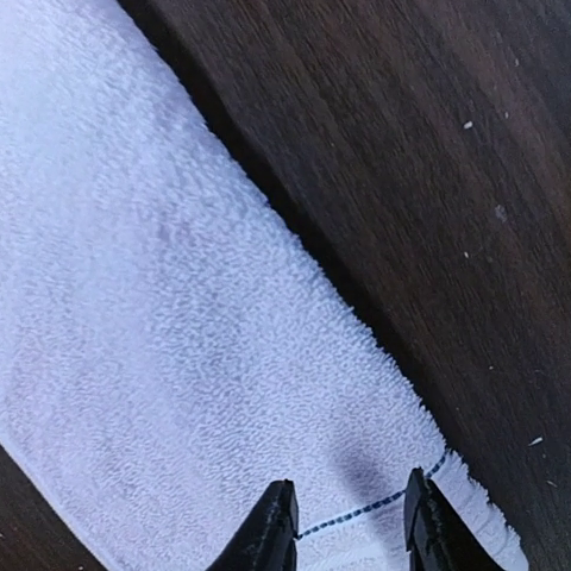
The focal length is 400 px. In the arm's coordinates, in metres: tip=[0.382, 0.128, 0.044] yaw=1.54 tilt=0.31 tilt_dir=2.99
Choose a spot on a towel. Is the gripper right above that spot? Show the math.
Towel: at (164, 359)
Going straight down, the gripper lands at: (349, 452)
Gap right in the picture ≈ -0.055 m
Gap up in the picture ≈ 0.030 m
Picture right, in the arm's axes = (cos(yaw), sin(yaw)) = (cos(1.54), sin(1.54)) = (0.031, 1.000)
Picture up, in the arm's axes = (-sin(yaw), cos(yaw)) = (-1.000, 0.031)
Move = gap right · picture right + gap up · picture up = -0.055 · (0.031, 1.000) + 0.030 · (-1.000, 0.031) = (-0.032, -0.054) m
Target = tip + move = (0.382, 0.128) + (-0.032, -0.054) = (0.350, 0.074) m
Distance to move = √((-0.032)² + (-0.054)²) = 0.063 m
Lined up (within 0.02 m)? 0.063 ≥ 0.02, so no
